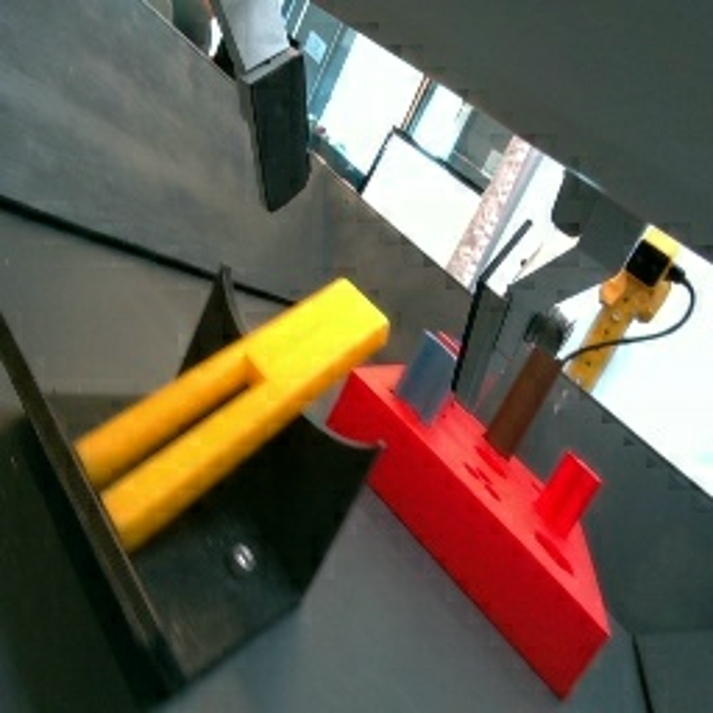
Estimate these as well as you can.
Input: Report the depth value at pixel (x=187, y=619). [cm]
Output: That's 16.1 centimeters.
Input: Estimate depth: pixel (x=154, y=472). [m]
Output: I'd say 0.165 meters.
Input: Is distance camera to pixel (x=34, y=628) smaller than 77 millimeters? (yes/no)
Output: No.
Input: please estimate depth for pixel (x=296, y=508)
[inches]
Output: About 8.2 inches.
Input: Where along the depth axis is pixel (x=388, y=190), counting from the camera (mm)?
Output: Its depth is about 2532 millimeters.
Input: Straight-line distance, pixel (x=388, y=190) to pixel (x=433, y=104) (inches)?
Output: That's roughly 65.0 inches.
